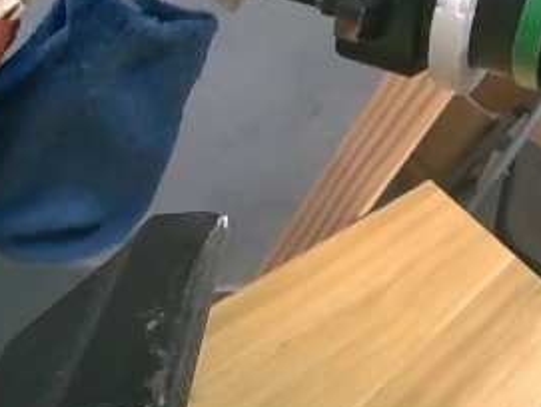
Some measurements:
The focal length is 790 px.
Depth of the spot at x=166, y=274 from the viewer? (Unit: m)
0.08 meters

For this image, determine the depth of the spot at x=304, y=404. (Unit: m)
0.41 meters

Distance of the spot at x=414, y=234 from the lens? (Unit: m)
0.57 meters

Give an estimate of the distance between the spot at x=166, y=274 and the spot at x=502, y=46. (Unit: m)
0.18 meters

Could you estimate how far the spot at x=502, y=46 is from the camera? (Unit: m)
0.23 meters

